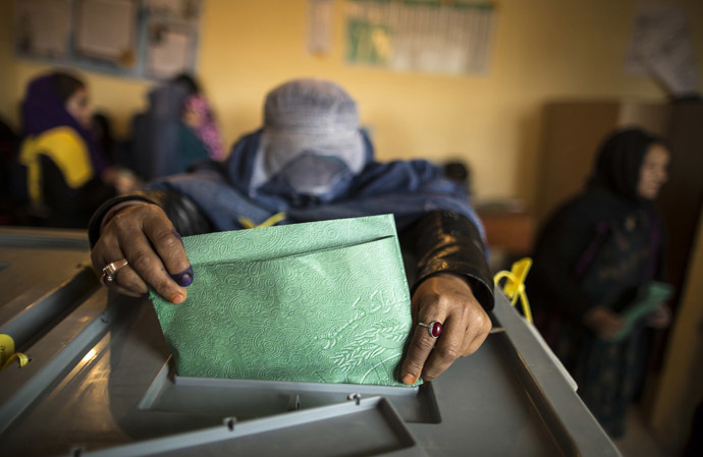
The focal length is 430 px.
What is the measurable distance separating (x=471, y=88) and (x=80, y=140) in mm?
2332

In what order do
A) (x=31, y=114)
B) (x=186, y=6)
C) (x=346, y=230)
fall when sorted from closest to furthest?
(x=346, y=230), (x=31, y=114), (x=186, y=6)

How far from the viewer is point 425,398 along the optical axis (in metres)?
0.48

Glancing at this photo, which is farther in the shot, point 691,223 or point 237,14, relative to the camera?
point 237,14

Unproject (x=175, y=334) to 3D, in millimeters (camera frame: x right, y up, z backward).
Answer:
(-198, -120, -481)

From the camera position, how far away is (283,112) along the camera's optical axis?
996 millimetres

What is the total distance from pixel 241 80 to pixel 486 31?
62.7 inches

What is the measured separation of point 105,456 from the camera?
327 mm

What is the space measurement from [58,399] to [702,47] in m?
3.71

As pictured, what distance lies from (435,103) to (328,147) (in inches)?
79.9

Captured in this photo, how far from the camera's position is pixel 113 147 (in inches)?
107

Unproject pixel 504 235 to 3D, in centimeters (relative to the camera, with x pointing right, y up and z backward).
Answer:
(91, -4, -254)

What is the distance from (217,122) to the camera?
282 cm

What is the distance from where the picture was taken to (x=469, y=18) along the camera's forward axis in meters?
2.68

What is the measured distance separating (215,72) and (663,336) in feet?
10.0

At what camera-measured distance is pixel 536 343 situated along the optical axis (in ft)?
1.80

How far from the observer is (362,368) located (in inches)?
18.9

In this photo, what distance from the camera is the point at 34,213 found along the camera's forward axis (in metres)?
2.12

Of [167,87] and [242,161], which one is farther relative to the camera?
[167,87]

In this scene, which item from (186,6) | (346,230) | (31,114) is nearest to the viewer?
(346,230)

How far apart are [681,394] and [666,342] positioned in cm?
69

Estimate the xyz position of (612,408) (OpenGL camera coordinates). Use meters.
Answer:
(1.04, -0.72, -1.69)
